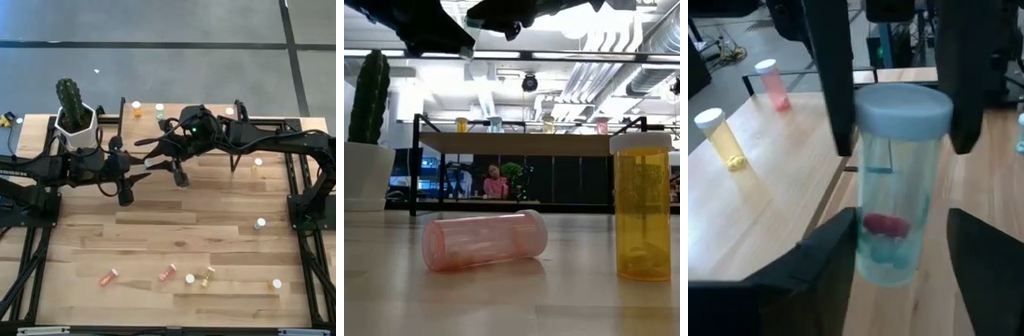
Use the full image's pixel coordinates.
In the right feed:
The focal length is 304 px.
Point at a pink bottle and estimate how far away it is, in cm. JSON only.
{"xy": [771, 84], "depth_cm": 38.7}
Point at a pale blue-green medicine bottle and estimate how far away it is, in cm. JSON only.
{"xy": [896, 187], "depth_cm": 9.6}
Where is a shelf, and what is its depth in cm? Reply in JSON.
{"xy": [766, 158], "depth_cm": 33.0}
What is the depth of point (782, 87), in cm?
39.8
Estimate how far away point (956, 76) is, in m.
0.10
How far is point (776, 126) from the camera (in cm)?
38.0
